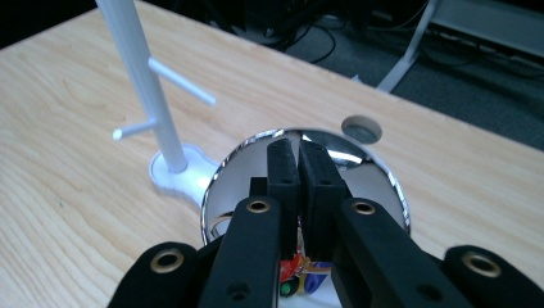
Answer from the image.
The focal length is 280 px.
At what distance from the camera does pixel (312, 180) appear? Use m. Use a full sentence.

Along the camera's viewing axis, pixel (312, 180) is 0.081m out.

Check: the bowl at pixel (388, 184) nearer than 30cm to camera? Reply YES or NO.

YES.

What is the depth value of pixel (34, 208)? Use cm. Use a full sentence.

Pixel (34, 208) appears at a camera distance of 27.7cm.

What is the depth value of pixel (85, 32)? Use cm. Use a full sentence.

Pixel (85, 32) has a depth from the camera of 48.4cm.

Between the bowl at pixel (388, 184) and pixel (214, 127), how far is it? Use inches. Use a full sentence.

The segment joining pixel (214, 127) and the bowl at pixel (388, 184) has a length of 9.0in.

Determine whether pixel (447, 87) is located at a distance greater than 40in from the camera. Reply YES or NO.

YES.

